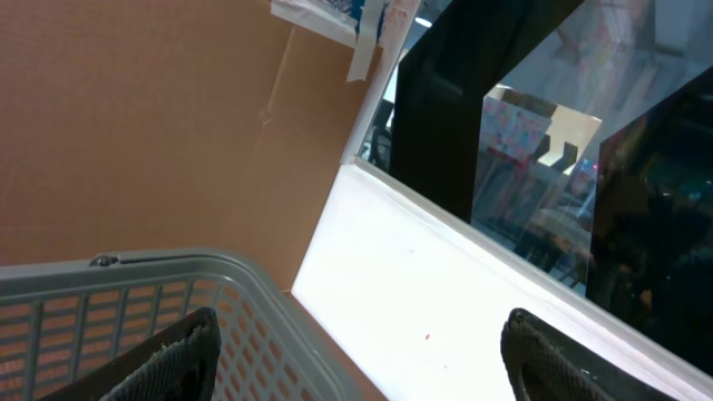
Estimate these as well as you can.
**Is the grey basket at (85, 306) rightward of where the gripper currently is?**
nope

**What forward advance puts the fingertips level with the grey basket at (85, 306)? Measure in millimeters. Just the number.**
213

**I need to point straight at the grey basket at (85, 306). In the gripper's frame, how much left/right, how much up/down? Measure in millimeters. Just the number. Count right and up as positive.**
(-283, -189)

